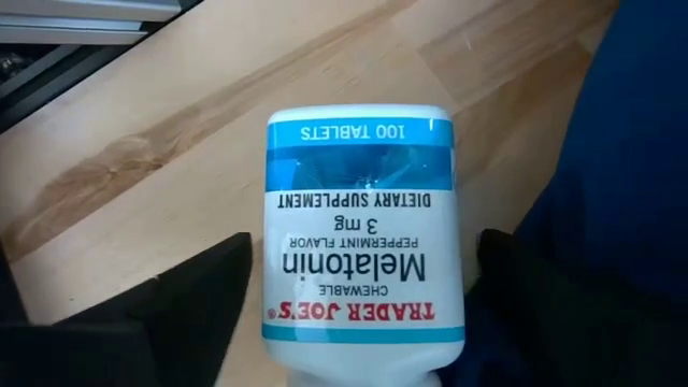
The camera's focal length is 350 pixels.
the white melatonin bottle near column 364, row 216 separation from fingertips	0.03m
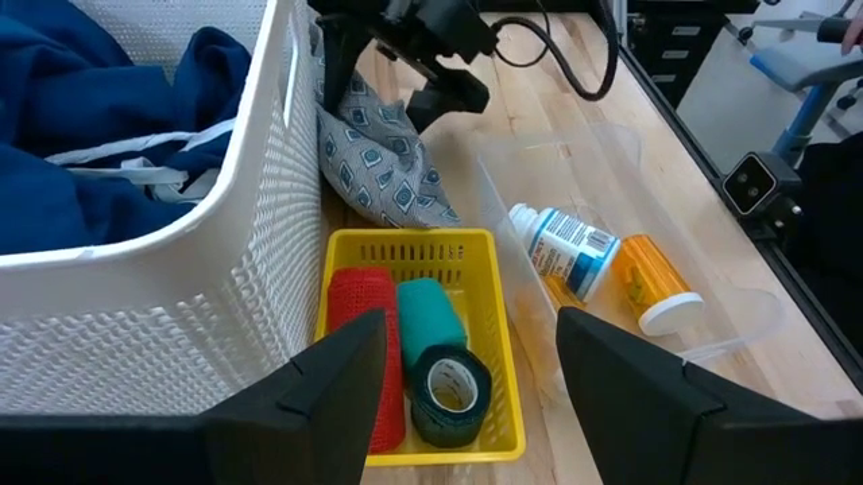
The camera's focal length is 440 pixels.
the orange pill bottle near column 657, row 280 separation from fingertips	0.26m
